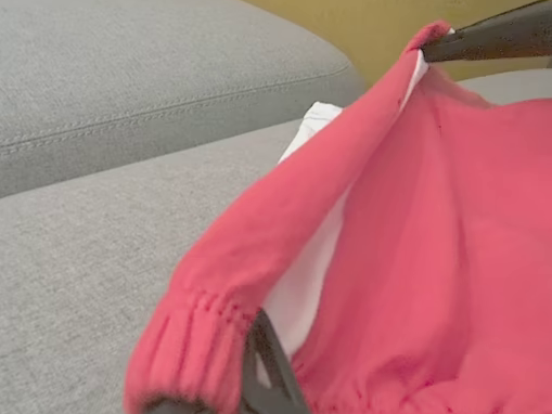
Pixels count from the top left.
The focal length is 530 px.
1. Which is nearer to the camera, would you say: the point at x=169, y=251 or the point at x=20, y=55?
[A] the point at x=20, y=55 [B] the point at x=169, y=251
B
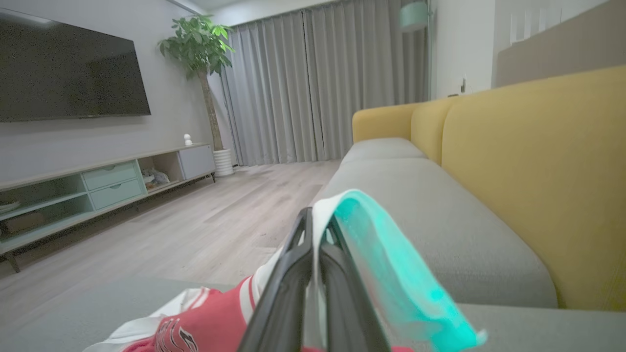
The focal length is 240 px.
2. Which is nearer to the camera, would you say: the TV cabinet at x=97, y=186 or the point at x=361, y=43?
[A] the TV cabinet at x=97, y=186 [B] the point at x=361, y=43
A
